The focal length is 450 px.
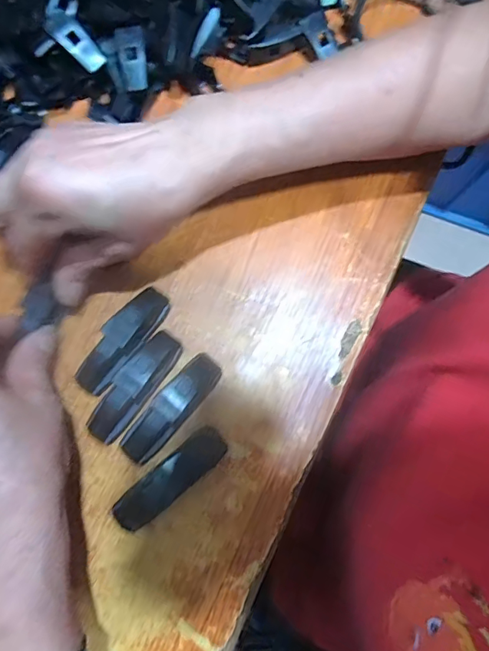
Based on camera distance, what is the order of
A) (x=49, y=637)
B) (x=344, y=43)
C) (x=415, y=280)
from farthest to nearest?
(x=415, y=280) > (x=344, y=43) > (x=49, y=637)

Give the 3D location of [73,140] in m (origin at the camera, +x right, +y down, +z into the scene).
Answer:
(-0.084, -0.091, 0.221)

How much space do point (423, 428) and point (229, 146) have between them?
17.7cm

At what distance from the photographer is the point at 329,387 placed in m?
0.281

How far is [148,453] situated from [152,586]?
0.238 ft

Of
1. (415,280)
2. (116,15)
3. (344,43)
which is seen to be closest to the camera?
(116,15)

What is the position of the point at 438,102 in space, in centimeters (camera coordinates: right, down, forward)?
(10.2, -11.7, 24.1)

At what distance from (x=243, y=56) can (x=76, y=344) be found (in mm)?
233

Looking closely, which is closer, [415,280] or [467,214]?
[415,280]

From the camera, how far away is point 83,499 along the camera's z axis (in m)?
0.267

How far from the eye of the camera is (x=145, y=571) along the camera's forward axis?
0.847 ft

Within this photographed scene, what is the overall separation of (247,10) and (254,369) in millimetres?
247

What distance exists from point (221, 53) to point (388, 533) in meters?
0.323

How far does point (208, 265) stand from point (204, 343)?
0.050 m

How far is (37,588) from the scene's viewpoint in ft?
0.621

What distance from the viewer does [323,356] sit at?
285 millimetres

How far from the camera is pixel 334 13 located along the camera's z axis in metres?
0.330

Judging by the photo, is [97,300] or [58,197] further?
[97,300]

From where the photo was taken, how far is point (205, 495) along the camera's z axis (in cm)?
26.7

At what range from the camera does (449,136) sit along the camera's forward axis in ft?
0.841

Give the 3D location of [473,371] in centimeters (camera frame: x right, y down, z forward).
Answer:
(11.5, 2.3, 23.2)

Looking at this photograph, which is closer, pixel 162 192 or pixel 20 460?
pixel 20 460

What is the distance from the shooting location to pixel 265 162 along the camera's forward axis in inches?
9.31
